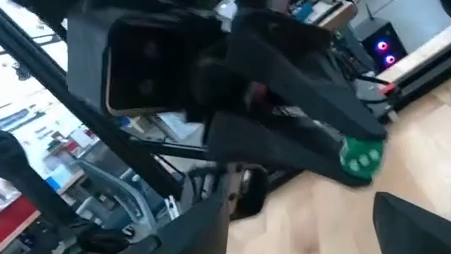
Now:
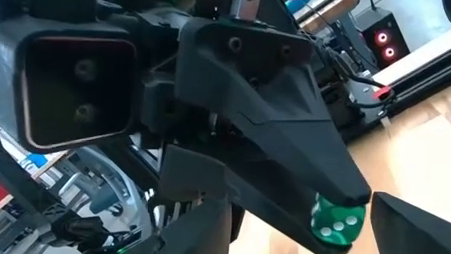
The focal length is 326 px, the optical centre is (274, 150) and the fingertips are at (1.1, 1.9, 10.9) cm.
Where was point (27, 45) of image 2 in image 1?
[117, 26]
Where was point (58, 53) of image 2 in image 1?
[134, 36]
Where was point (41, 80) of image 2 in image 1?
[120, 57]
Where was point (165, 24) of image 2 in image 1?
[211, 17]
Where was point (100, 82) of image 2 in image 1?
[160, 62]
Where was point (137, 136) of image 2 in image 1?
[182, 112]
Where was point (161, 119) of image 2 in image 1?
[209, 91]
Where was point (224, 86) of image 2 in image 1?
[267, 61]
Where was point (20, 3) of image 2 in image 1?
out of view
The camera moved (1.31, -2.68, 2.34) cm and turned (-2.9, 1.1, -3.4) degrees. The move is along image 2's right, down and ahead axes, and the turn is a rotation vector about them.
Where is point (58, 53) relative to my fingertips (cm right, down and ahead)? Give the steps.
Match in image 1: (134, 36)
Lens distortion: small
With the camera's turn undone = (134, 36) rotated by (2.9, -1.1, 3.4) degrees = (131, 7)
Parallax in x = 131 - 58 = 73 px
Pixels from centre = 131 - 274 = -143 px
Depth = (focal length * move right - pixels from centre * move ahead) / parallax = (326 * 1.31 - (-143) * 2.34) / 73 = (427.06 - (-334.62)) / 73 = 761.68 / 73 = 10.4 cm
Right of the camera = (x - centre x) * depth / focal length = (58 - 274) * 10.4 / 326 = -6.9 cm
Down from the camera = (y - centre y) * depth / focal length = (53 - 150) * 10.4 / 326 = -3.1 cm
From the fingertips = (right, down, depth) - fingertips = (-6.9, -3.1, 10.4) - (1.1, 1.9, 10.9) = (-8.0, -5.0, -0.5) cm
Between the fingers? no
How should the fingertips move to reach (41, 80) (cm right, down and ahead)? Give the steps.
Match in image 1: (120, 57)
Lens distortion: small
With the camera's turn undone = (120, 57) rotated by (2.9, -1.1, 3.4) degrees = (116, 28)
Parallax in x = 116 - 41 = 75 px
Pixels from centre = 116 - 274 = -158 px
Depth = (focal length * move right - pixels from centre * move ahead) / parallax = (326 * 1.31 - (-158) * 2.34) / 75 = (427.06 - (-369.72)) / 75 = 796.78 / 75 = 10.6 cm
Right of the camera = (x - centre x) * depth / focal length = (41 - 274) * 10.6 / 326 = -7.6 cm
Down from the camera = (y - centre y) * depth / focal length = (80 - 150) * 10.6 / 326 = -2.3 cm
From the fingertips = (right, down, depth) - fingertips = (-7.6, -2.3, 10.6) - (1.1, 1.9, 10.9) = (-8.7, -4.2, -0.3) cm
Between the fingers? no
